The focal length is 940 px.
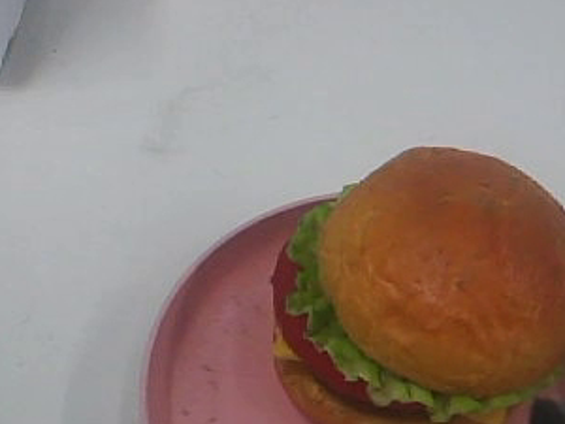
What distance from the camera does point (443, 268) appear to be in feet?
1.064

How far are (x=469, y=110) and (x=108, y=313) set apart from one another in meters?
0.234

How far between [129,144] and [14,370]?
0.147 m

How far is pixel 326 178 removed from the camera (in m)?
0.491

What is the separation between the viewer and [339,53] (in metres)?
0.559

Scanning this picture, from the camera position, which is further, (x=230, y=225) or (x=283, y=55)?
(x=283, y=55)

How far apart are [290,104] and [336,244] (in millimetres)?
191

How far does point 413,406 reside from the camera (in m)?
0.338

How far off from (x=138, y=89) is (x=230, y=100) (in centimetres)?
5.3

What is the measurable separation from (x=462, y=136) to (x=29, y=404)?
0.267 m

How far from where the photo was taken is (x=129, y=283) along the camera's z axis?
44.0cm

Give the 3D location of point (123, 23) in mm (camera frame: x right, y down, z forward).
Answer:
(-97, -115, 572)

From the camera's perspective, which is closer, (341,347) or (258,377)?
(341,347)

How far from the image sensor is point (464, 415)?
0.352m

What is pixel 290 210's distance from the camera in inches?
16.88

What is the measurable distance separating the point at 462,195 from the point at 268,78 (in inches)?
9.09

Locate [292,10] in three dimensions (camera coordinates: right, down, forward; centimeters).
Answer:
(0.6, -12.5, 58.5)

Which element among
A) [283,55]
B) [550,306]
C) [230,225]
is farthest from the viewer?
[283,55]

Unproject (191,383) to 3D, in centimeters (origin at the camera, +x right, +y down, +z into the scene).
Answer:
(-3.9, 7.3, 39.7)

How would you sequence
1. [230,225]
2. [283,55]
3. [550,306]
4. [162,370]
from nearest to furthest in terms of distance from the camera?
1. [550,306]
2. [162,370]
3. [230,225]
4. [283,55]

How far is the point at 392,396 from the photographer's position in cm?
33.4

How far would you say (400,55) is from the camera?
560mm

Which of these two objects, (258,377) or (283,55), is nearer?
(258,377)
